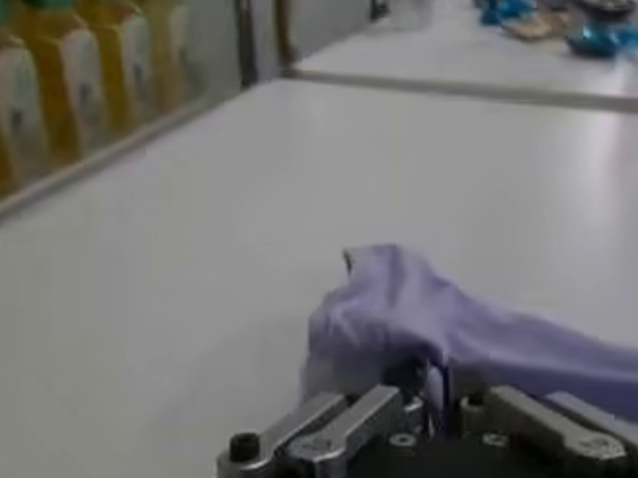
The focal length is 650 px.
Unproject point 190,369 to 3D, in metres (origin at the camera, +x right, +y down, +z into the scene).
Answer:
(-0.050, 0.052, 0.264)

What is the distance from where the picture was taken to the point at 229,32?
32.16 inches

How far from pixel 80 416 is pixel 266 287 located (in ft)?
0.325

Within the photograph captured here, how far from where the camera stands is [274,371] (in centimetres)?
25.9

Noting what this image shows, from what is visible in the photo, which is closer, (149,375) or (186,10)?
(149,375)

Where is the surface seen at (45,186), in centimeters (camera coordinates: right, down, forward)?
(-22.4, -4.4, 56.2)

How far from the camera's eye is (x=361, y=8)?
2.864 m

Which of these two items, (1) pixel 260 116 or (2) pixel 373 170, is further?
(1) pixel 260 116

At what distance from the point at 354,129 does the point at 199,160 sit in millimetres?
123

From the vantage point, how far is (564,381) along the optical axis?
24.2cm

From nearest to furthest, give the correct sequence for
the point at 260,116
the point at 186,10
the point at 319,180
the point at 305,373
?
1. the point at 305,373
2. the point at 319,180
3. the point at 260,116
4. the point at 186,10

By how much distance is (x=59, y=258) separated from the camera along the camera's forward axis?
13.74 inches

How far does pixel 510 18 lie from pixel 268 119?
50.1 cm

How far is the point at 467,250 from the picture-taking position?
332mm

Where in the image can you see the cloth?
[416, 309]

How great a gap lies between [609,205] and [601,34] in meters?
0.431

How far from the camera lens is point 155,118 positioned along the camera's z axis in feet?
2.259

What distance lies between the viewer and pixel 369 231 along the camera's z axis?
357 mm
